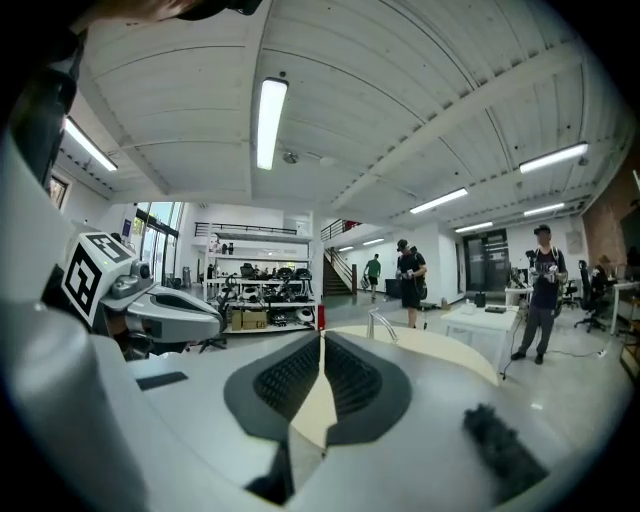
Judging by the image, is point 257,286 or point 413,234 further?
point 413,234

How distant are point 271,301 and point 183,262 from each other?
7335 mm

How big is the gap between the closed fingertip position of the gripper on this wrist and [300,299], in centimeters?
285.3

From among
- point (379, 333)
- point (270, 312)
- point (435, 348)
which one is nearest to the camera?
point (435, 348)

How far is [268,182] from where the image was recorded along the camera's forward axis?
271.3 cm

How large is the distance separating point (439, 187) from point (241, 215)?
29.508 feet

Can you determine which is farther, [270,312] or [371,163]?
[270,312]

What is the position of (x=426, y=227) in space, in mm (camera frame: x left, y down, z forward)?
(-3536, -1013, 4498)

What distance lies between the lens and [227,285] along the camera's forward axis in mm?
1930

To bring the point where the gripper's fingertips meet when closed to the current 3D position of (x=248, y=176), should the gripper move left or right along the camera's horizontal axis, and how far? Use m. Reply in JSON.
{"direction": "left", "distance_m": 1.228}

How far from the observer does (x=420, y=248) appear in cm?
466.3

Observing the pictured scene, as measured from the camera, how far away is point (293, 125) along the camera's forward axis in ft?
4.894

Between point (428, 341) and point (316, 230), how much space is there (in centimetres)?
306.9

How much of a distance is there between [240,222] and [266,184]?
6.227 m

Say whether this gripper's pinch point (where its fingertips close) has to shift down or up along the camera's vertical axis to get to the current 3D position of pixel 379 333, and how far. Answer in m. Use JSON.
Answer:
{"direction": "down", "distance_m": 0.497}

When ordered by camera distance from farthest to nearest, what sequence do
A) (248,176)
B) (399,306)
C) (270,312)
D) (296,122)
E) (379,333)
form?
(399,306), (270,312), (248,176), (296,122), (379,333)

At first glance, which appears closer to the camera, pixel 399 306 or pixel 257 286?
pixel 257 286

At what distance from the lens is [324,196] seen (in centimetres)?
337.6

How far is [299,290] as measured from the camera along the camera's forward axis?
2917 mm

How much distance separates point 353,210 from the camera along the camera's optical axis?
4.015 metres

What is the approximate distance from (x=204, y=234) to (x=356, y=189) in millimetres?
8828

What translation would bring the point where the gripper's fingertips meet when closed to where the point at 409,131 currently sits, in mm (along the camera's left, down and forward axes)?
(-1128, -1682, 1342)

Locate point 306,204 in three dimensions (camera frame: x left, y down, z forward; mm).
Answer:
(391, -1263, 3479)

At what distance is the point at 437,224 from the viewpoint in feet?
13.795

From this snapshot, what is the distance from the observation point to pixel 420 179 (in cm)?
244.0

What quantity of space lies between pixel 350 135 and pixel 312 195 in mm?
1781

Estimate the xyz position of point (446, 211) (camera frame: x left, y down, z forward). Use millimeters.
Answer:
(-3659, -1353, 3618)
